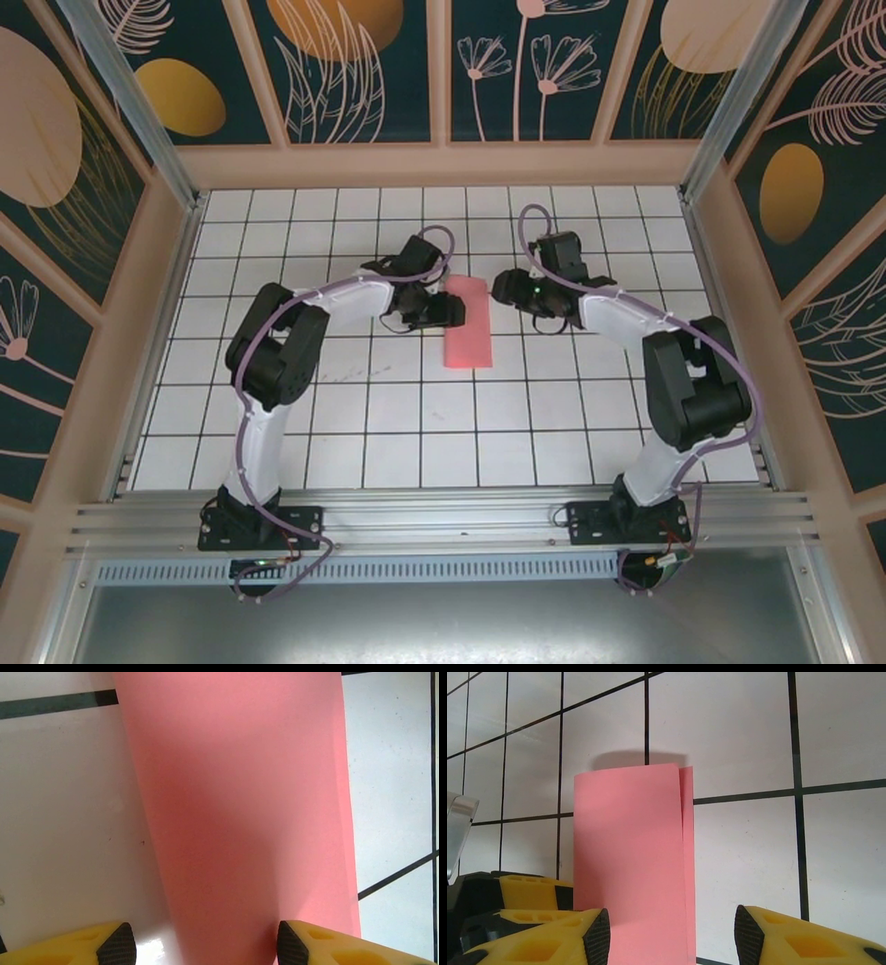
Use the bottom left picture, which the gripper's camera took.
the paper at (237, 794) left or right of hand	Right
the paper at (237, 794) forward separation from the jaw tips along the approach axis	24 mm
